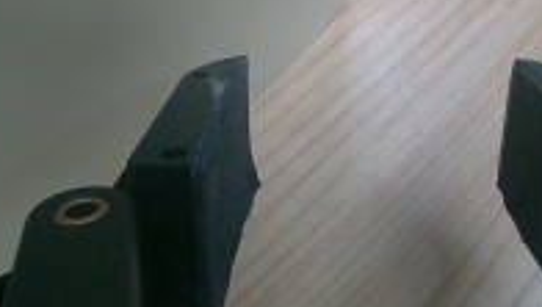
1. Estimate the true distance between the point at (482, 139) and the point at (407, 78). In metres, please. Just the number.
0.022
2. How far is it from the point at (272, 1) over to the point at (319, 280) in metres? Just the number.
0.055
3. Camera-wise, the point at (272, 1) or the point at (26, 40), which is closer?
point at (26, 40)
